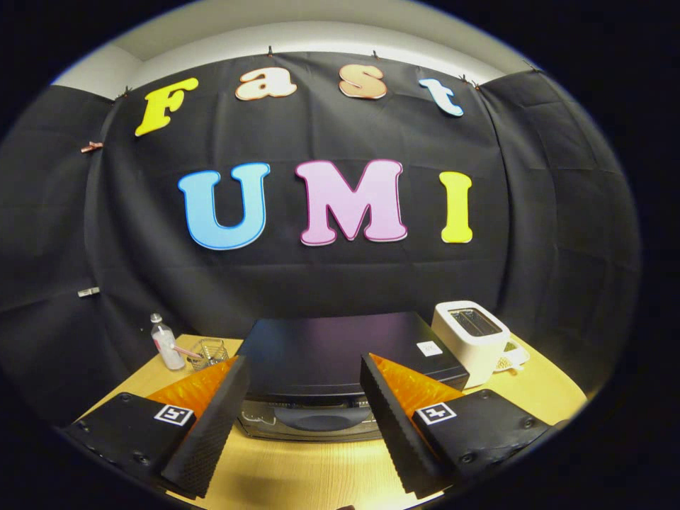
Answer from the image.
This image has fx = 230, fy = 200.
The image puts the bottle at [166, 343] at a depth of 16.6 inches.
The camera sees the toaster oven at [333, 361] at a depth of 11.6 inches.
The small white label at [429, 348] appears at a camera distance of 12.2 inches.
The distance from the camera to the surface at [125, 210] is 23.5 inches.
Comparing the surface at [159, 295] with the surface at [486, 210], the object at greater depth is the surface at [486, 210].
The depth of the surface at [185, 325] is 27.7 inches.
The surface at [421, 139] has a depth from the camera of 29.9 inches.
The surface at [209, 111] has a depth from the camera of 24.3 inches.
